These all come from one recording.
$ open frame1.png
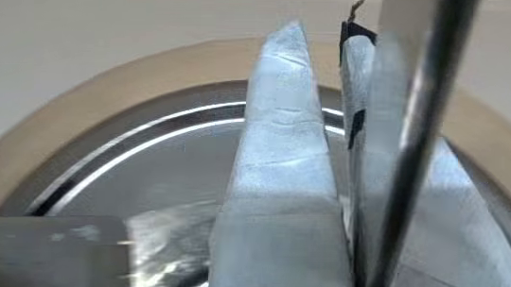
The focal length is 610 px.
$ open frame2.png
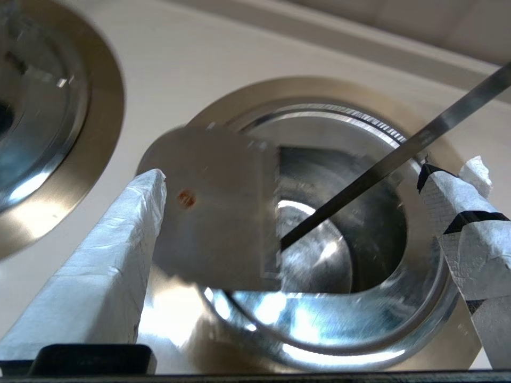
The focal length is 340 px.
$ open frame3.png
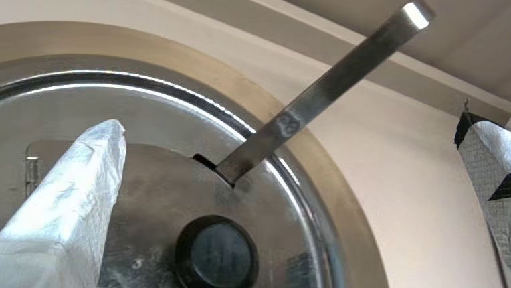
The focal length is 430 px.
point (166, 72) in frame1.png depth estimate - 29 cm.
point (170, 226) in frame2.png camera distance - 27 cm.
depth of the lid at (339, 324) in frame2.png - 25 cm.
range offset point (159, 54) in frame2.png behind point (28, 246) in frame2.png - 9 cm.
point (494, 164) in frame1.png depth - 27 cm.
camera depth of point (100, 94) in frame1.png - 28 cm.
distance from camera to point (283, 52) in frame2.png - 36 cm.
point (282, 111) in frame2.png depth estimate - 33 cm.
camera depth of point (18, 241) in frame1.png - 24 cm.
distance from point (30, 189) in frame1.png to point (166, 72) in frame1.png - 8 cm.
